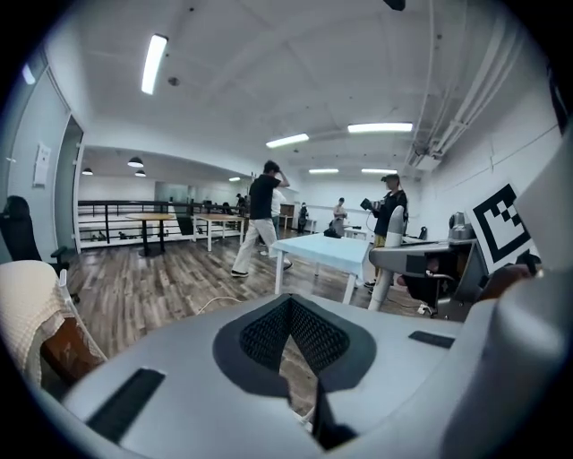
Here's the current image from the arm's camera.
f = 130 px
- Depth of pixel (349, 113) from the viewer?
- About 2.48 metres.
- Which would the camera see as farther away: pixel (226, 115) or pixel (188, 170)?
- My answer is pixel (188, 170).
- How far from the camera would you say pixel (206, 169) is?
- Its depth is about 4.27 metres.
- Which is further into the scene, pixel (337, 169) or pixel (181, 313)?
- That's pixel (337, 169).
